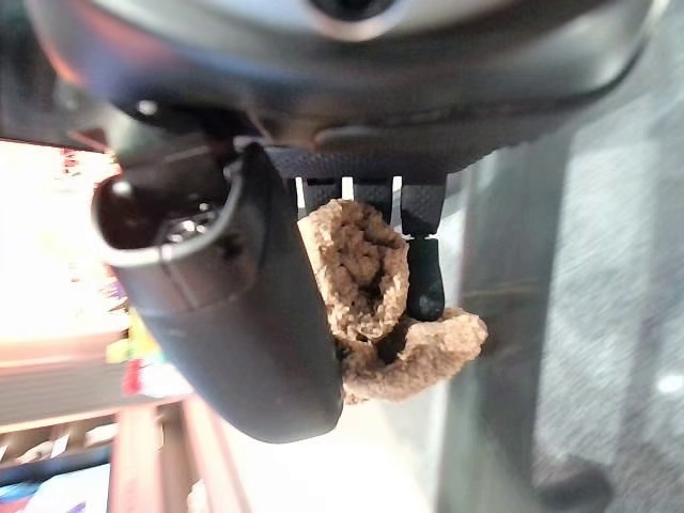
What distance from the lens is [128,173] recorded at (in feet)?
0.16

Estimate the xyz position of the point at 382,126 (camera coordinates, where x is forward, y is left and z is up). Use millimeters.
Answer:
(54, -7, 24)

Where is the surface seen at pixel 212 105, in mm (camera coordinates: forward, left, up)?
(47, 19, 24)

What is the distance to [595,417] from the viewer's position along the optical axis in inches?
4.94

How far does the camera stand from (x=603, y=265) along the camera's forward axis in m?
0.13

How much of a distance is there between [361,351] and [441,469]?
146mm

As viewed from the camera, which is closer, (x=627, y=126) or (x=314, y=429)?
(x=314, y=429)

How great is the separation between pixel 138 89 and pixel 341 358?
0.234 ft

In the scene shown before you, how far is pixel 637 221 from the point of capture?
11.8 cm

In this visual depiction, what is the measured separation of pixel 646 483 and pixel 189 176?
170 millimetres

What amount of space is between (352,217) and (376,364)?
1.76 inches

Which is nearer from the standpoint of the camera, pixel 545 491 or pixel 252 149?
pixel 252 149

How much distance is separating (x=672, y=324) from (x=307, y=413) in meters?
0.13

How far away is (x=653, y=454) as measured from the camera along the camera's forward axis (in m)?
0.11

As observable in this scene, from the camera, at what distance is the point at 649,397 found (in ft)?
0.37

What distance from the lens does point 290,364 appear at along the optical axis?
0.07m

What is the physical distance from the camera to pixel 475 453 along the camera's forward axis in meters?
0.17

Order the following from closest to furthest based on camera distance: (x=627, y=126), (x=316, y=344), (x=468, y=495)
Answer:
(x=316, y=344), (x=627, y=126), (x=468, y=495)

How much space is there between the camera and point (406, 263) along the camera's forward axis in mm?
97

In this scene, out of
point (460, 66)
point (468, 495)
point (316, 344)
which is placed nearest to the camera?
point (460, 66)

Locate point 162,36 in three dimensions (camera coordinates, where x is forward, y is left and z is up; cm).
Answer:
(3.8, 2.1, 2.7)

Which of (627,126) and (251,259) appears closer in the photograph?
(251,259)
